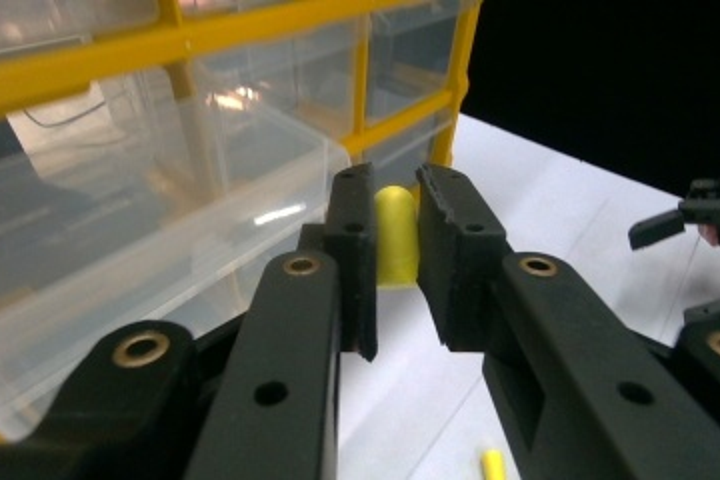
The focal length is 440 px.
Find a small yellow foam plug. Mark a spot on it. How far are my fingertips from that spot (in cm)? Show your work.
Where the fingertips would meet: at (385, 221), depth ≈ 10.8 cm
Small yellow foam plug: at (393, 199), depth ≈ 10.6 cm
Forward = object depth - fingertip depth = 10.6 - 10.8 = -0.2 cm
Right of the fingertips ≈ 0.2 cm
Down from the fingertips ≈ -0.5 cm
Total distance = √(forward² + right² + down²) = √((-0.2)² + 0.2² + (-0.5)²) = 0.6 cm
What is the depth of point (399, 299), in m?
0.357
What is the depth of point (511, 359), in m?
0.080
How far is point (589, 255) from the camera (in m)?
0.417
